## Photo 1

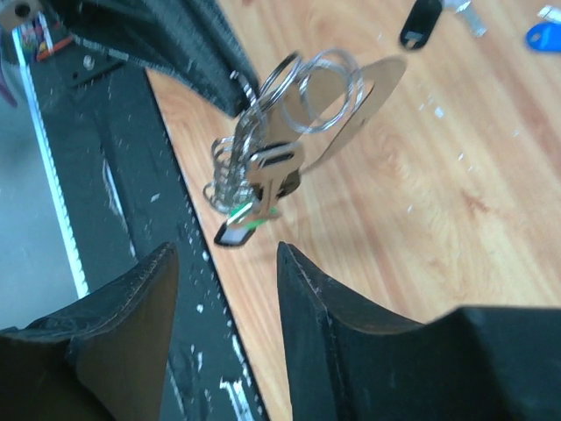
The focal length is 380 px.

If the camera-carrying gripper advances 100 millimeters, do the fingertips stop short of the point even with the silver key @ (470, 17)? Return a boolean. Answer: true
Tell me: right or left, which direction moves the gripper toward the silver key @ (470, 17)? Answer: right
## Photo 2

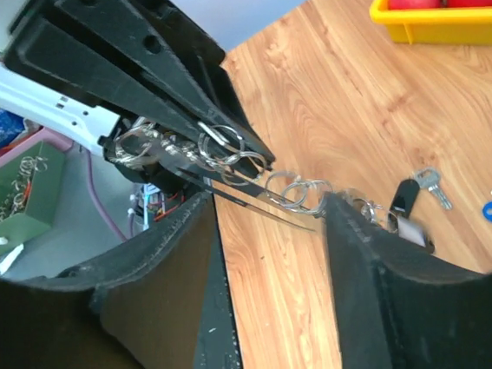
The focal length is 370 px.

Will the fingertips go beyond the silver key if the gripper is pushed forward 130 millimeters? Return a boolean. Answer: false
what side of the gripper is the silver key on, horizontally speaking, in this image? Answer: right
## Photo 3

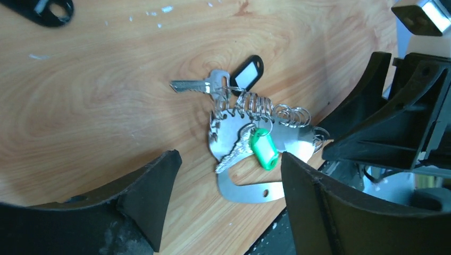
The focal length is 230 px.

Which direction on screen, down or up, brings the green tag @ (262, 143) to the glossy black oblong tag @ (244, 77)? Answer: up
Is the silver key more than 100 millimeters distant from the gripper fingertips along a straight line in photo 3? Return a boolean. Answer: false
